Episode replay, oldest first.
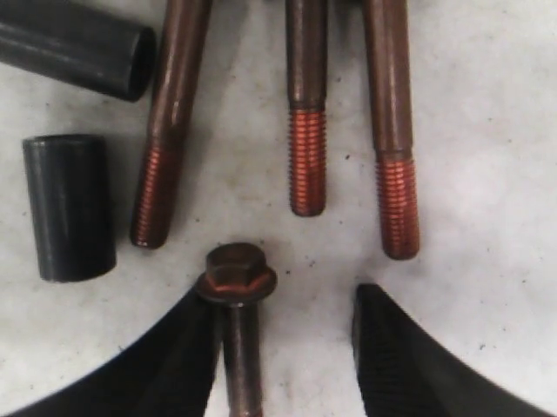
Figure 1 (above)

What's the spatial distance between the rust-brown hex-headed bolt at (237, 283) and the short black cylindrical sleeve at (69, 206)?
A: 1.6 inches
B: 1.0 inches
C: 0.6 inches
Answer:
A
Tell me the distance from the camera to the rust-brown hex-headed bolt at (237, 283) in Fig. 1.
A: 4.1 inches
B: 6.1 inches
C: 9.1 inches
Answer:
A
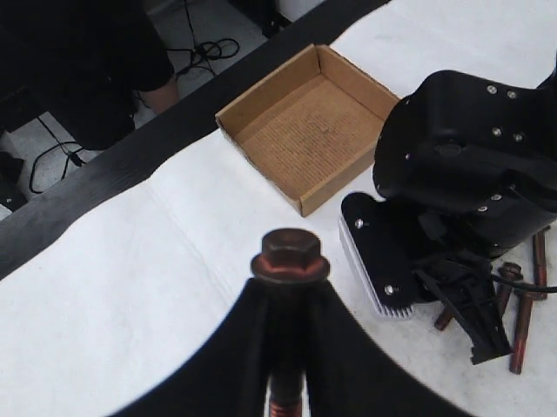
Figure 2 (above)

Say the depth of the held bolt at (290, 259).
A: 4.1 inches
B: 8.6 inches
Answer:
A
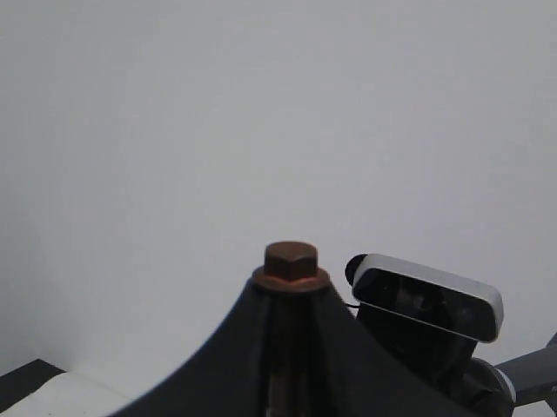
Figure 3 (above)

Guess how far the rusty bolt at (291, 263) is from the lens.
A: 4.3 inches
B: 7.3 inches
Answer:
A
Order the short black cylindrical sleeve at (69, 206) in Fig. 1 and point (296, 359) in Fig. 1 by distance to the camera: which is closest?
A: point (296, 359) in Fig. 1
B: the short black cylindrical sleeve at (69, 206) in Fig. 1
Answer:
B
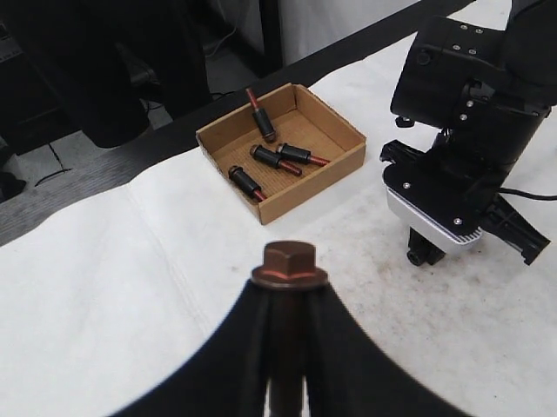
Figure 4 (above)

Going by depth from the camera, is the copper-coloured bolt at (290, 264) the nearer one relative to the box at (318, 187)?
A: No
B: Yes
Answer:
B
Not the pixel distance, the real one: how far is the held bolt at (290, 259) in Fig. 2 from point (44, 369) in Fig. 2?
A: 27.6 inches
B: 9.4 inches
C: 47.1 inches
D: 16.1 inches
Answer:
D
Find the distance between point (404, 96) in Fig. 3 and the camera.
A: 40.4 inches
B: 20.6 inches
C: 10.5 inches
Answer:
B
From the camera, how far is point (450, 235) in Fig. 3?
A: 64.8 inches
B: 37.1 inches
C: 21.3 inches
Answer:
C
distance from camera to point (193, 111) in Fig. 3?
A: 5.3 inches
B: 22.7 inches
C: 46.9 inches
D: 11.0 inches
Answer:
B
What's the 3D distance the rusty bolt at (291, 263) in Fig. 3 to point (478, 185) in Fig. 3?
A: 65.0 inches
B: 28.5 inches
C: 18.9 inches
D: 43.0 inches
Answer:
C
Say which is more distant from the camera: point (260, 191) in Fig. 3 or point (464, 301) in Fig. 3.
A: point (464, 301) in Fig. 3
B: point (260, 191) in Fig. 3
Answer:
B
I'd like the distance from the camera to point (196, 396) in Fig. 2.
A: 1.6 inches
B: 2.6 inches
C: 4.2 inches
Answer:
B
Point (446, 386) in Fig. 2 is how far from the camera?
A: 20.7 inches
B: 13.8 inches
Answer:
B
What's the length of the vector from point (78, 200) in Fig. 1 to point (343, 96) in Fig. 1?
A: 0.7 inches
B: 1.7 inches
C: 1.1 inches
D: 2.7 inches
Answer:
D
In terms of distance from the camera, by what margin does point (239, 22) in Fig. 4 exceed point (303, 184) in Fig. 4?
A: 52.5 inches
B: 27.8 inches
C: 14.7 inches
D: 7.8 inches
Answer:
A
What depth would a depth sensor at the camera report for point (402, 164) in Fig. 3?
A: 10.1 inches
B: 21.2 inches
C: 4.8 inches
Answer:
B
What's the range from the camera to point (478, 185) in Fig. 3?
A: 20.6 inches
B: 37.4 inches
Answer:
A
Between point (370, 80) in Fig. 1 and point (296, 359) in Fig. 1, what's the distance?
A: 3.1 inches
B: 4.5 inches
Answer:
A
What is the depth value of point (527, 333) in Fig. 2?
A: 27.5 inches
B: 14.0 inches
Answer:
B
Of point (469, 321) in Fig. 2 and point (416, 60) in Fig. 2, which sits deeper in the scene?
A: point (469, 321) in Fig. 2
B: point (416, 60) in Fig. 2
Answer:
B
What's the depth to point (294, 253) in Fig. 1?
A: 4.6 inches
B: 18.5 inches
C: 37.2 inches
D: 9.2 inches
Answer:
A
